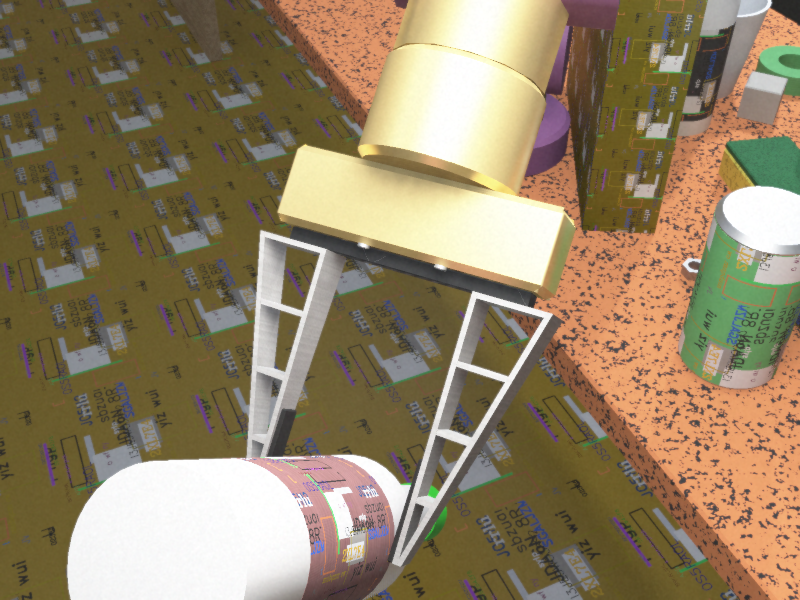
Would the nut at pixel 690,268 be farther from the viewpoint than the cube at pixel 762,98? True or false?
false
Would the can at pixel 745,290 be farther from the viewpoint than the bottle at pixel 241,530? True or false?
true
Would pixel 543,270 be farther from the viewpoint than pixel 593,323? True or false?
false
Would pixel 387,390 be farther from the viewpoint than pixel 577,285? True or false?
true
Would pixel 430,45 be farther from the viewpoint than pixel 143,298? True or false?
false
